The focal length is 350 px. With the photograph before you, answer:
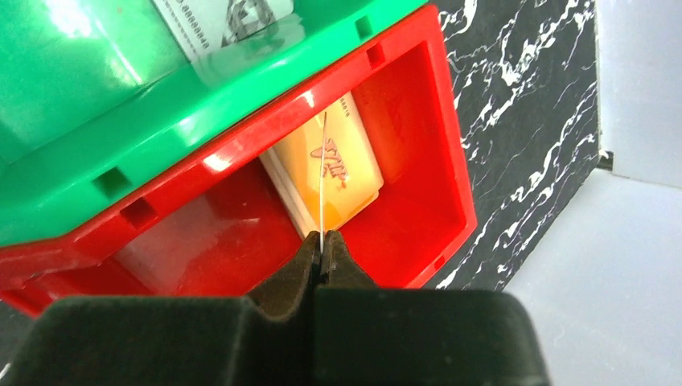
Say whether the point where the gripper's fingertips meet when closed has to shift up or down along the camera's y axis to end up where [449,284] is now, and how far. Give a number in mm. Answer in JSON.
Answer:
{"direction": "down", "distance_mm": 69}

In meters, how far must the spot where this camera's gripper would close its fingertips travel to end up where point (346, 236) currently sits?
0.065

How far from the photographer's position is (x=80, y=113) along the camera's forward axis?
137mm

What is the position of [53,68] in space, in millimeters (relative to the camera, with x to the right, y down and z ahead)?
(-108, -48, 129)

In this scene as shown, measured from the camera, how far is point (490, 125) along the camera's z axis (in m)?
0.308

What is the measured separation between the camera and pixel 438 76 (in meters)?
0.141

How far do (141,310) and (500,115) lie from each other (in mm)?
333

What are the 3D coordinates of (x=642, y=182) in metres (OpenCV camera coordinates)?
(0.424, -0.019, 0.486)

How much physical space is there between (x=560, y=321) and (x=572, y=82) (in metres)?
0.273

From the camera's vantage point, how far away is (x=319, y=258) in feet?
0.360

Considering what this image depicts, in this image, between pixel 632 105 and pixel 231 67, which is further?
pixel 632 105

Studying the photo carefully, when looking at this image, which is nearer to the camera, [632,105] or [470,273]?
[470,273]

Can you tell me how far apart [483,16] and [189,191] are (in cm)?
26.1

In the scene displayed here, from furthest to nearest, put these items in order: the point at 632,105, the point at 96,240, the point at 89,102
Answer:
the point at 632,105
the point at 89,102
the point at 96,240

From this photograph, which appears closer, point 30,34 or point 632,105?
point 30,34

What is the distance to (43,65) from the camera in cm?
12.8

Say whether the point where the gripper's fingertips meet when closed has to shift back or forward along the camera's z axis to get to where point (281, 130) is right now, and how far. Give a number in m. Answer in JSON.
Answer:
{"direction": "back", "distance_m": 0.044}

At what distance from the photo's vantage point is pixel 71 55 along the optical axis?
0.430 ft

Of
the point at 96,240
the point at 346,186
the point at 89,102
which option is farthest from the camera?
the point at 346,186

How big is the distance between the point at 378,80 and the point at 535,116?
254 mm

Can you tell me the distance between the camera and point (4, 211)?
78 millimetres

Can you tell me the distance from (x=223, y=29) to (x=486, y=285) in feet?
1.198

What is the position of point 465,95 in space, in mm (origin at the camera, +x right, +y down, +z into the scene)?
(98, -80, 276)

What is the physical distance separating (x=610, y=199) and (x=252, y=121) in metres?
0.567

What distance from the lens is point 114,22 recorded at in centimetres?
13.5

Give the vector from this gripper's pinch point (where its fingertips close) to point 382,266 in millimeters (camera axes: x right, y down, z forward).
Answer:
(30, 20, 36)

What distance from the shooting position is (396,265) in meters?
0.182
